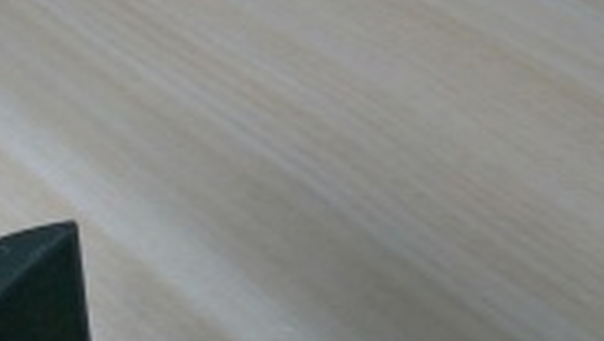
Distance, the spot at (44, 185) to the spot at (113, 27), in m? Looks like 0.041 meters.
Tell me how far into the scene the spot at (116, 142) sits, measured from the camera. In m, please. About 0.141 meters from the camera.
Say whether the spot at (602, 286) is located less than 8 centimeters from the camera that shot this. no
